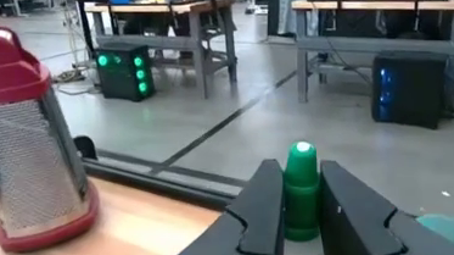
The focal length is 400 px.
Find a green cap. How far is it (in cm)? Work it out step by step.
Location: (301, 173)
Endpoints: (301, 142), (301, 240)
Span in the image = 240 − 142 = 98 px
Physical span ≈ 2.4 cm
Depth = focal length × physical span ÷ span in the image = 400 × 2.4 ÷ 98 = 9.8 cm
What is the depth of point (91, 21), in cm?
426.8
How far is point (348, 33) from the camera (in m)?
3.123
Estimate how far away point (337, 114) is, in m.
3.092
